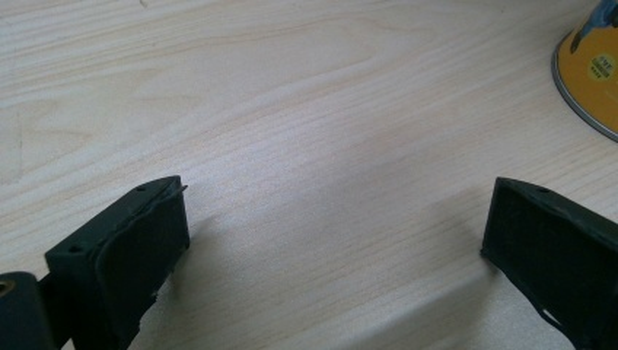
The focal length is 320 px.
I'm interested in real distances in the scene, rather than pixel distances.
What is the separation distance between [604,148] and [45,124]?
20.5cm

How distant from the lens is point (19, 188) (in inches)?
4.12

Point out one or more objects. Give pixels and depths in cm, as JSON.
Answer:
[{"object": "table", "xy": [306, 110], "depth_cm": 12.0}]

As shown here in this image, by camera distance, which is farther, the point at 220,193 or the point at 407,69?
the point at 407,69

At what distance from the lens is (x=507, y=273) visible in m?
0.079

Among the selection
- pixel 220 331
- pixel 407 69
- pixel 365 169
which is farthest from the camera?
pixel 407 69

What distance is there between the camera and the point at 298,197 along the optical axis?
0.340ft

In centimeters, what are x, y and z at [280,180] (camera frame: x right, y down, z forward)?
(-1.0, 0.2, 10.7)

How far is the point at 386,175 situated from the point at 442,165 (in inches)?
0.79

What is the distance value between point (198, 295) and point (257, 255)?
1.9 cm

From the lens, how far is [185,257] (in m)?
0.095

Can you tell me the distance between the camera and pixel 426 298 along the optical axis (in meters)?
0.090

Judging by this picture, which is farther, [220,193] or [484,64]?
[484,64]

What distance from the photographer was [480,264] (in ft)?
0.309

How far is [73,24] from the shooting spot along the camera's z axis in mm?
142

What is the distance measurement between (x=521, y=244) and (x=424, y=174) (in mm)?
39

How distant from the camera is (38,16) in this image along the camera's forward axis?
14.4 cm

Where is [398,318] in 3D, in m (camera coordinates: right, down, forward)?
(0.025, 0.040, 0.087)
